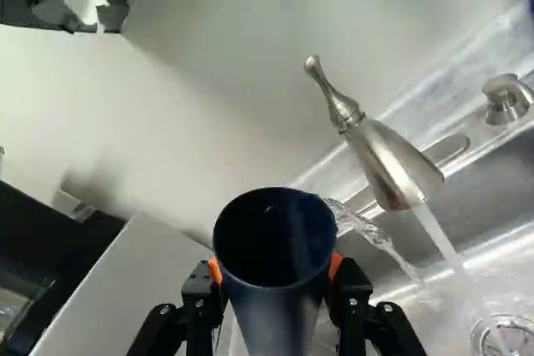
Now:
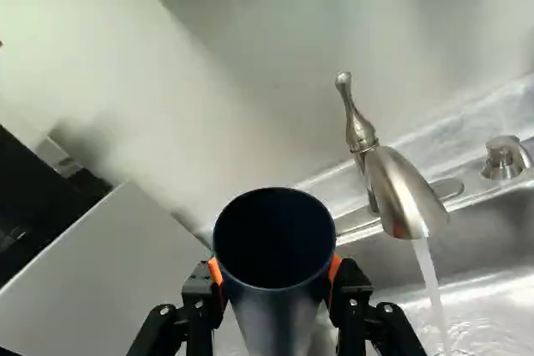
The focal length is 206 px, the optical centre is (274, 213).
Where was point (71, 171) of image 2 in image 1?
[85, 215]
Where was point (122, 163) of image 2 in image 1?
[130, 197]
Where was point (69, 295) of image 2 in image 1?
[105, 329]
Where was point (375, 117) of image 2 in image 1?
[359, 91]
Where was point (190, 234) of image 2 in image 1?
[207, 249]
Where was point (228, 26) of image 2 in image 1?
[192, 42]
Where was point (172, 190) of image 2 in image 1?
[181, 211]
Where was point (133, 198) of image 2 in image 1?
[145, 227]
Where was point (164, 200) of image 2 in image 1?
[175, 222]
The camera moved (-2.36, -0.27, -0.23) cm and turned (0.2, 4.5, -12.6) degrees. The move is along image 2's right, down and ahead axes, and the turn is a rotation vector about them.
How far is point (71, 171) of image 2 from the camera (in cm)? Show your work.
Same point in image 1: (85, 215)
Lens distortion: small
With the camera's turn undone = (85, 215) rotated by (-0.2, -4.5, 12.6) degrees = (58, 169)
Disparity in x = 58 − 71 = -13 px
Pixels from centre = 58 − 274 = -216 px
Depth = (focal length × move right − pixels from centre × move ahead) / disparity = (206 × (-2.36) − (-216) × (-0.23)) / (-13) = (-486.16 − 49.68) / (-13) = -535.84 / (-13) = 41.2 cm
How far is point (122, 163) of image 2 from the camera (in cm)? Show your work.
Same point in image 1: (130, 197)
Lens distortion: small
With the camera's turn undone = (130, 197) rotated by (-0.2, -4.5, 12.6) degrees = (112, 162)
Disparity in x = 112 − 122 = -10 px
Pixels from centre = 112 − 274 = -162 px
Depth = (focal length × move right − pixels from centre × move ahead) / disparity = (206 × (-2.36) − (-162) × (-0.23)) / (-10) = (-486.16 − 37.26) / (-10) = -523.42 / (-10) = 52.3 cm
